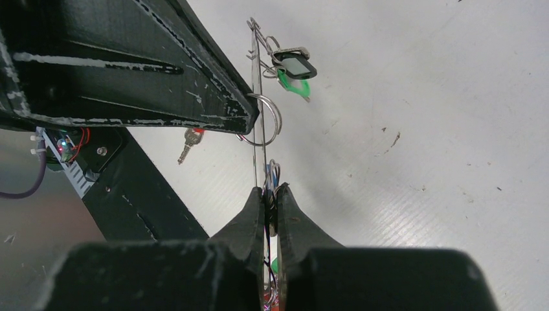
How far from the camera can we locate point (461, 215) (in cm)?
26.5

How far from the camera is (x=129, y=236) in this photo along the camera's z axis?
1.230 ft

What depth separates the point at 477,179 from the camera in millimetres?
265

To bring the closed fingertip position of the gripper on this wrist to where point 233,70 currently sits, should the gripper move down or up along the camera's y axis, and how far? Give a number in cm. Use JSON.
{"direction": "up", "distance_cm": 5.2}

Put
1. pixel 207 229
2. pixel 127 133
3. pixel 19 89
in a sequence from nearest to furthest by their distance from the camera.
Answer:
pixel 19 89 → pixel 207 229 → pixel 127 133

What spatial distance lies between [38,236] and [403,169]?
1.731 feet

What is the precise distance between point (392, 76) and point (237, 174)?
205 mm

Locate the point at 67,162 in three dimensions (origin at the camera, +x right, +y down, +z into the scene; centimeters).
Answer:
(-31.9, 0.8, 42.5)

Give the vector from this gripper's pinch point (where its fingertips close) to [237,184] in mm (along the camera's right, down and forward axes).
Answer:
(-44, 14, 188)

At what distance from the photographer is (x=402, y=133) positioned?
28.9 centimetres

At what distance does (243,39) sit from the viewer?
356 millimetres

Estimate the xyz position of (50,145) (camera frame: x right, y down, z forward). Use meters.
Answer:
(-0.357, -0.020, 0.440)

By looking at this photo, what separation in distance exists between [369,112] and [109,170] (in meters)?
0.359

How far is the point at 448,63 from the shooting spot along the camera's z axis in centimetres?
28.2

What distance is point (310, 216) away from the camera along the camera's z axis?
1.009 ft

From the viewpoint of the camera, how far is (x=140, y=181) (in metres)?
0.380

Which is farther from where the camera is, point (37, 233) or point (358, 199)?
point (37, 233)

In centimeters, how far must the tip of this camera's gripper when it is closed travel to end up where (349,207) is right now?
17.1

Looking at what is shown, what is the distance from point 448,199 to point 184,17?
28.0 centimetres

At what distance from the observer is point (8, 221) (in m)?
0.451

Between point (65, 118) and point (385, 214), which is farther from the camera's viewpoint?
point (385, 214)

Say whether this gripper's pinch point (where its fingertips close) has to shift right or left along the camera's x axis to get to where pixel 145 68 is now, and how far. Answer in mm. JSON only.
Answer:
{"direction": "left", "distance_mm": 44}

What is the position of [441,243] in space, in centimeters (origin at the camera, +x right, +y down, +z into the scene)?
(16.1, 8.2, 26.8)

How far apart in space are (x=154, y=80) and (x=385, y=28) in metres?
0.286

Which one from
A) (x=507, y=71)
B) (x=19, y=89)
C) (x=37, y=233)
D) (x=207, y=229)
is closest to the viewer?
(x=19, y=89)

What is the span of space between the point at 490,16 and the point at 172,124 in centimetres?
32.9

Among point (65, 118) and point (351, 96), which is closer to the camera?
point (65, 118)
